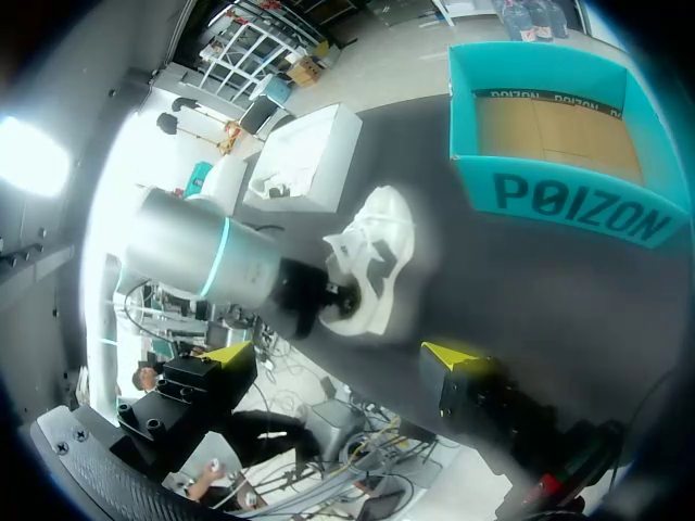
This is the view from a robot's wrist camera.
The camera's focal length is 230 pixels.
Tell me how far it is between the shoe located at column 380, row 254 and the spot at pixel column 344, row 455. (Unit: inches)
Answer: That's roughly 43 inches.
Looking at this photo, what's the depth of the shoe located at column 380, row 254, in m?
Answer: 0.39 meters.
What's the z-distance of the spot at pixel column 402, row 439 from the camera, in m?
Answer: Somewhere near 0.87 meters.
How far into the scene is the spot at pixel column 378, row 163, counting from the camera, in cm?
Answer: 50 centimeters.
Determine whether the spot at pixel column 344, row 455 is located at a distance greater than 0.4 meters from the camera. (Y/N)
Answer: Y
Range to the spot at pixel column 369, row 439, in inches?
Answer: About 36 inches from the camera.
